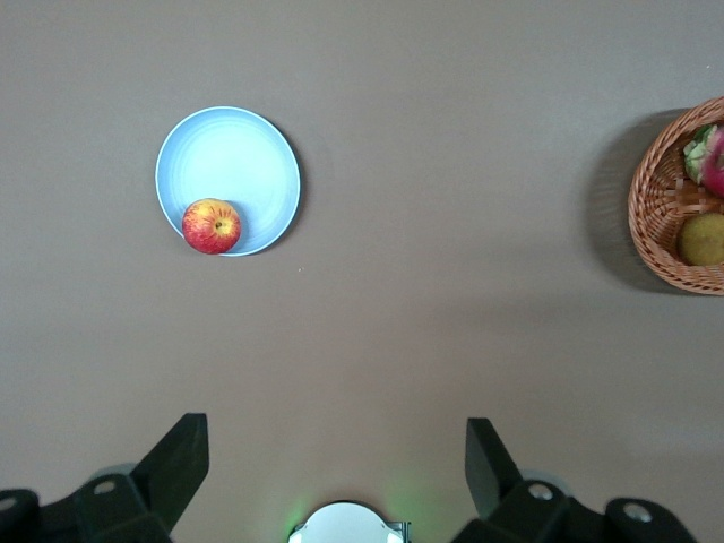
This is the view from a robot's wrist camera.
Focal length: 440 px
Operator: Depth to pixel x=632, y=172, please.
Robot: 594 mm
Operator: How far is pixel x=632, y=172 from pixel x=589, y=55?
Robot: 165 mm
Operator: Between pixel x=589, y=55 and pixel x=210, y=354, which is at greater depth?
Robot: Pixel x=210, y=354
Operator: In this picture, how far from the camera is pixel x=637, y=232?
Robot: 548 mm
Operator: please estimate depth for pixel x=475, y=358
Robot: 655 mm
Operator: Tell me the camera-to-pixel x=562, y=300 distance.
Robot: 633 mm
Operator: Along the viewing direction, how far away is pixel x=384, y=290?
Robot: 639 mm
